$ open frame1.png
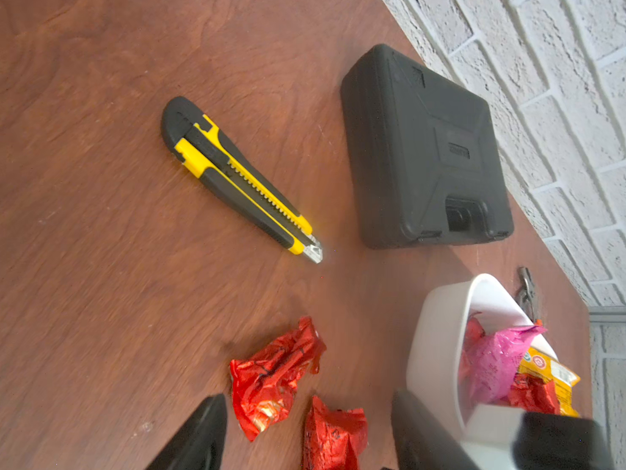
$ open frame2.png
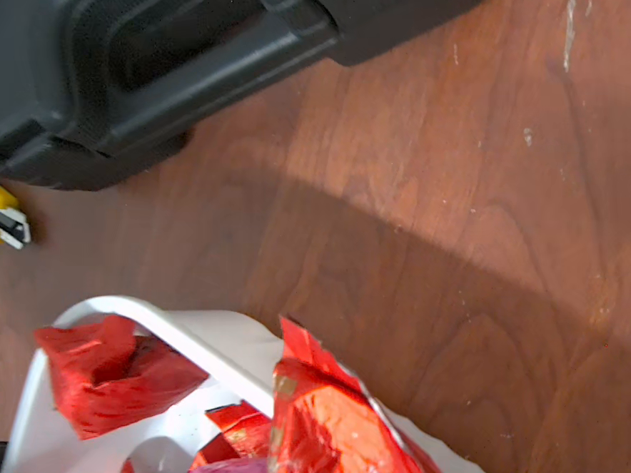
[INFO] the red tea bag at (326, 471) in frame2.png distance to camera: 10.5 centimeters
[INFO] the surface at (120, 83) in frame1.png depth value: 20.6 centimeters
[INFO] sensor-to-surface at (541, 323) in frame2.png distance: 16.2 centimeters
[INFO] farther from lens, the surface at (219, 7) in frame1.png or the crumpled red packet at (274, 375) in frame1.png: the surface at (219, 7) in frame1.png
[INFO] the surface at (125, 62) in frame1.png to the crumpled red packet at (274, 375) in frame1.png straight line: 23.9 centimeters
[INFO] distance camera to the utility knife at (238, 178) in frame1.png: 22.6 centimeters
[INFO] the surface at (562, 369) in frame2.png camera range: 15.7 centimeters
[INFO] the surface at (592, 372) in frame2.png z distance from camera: 15.1 centimeters
